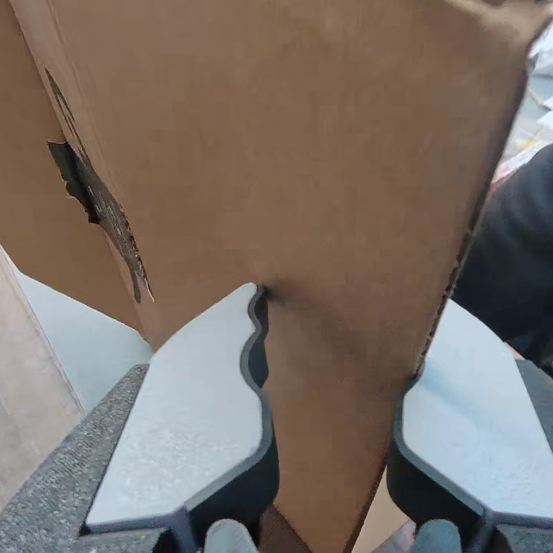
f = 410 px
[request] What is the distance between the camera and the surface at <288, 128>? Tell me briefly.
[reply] The camera is 8.6 cm from the surface at <288, 128>.
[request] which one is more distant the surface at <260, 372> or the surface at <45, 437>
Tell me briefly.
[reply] The surface at <45, 437> is deeper.
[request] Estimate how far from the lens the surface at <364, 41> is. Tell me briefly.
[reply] 6.3 cm or so.
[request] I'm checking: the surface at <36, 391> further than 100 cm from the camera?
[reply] yes
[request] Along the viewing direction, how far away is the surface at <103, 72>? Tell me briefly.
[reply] Roughly 15.6 cm.
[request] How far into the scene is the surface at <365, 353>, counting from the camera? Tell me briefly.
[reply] 9.6 cm from the camera.
